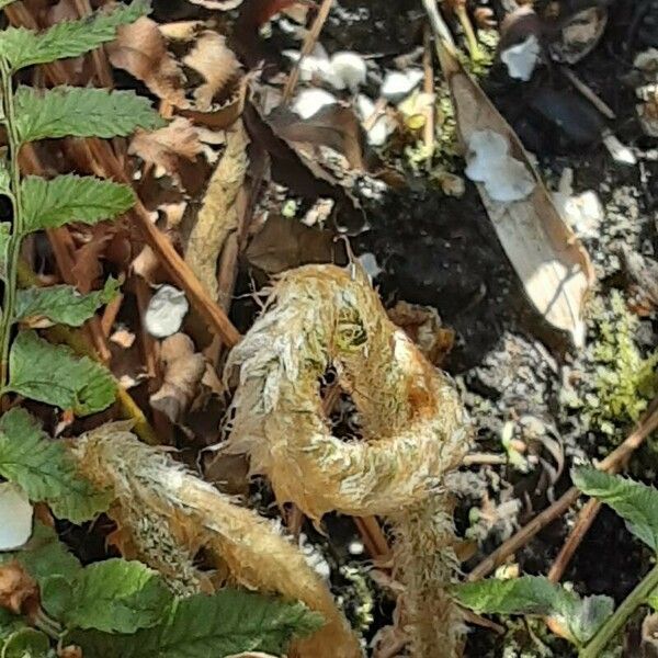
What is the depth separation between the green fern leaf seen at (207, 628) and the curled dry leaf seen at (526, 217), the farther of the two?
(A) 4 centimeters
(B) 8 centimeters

B

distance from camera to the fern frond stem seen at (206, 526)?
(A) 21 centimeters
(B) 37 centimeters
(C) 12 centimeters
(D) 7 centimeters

A

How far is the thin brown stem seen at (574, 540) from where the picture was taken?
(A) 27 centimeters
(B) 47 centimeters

A

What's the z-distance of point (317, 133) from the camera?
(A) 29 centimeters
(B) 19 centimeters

A

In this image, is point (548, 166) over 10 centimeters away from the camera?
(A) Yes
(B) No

A

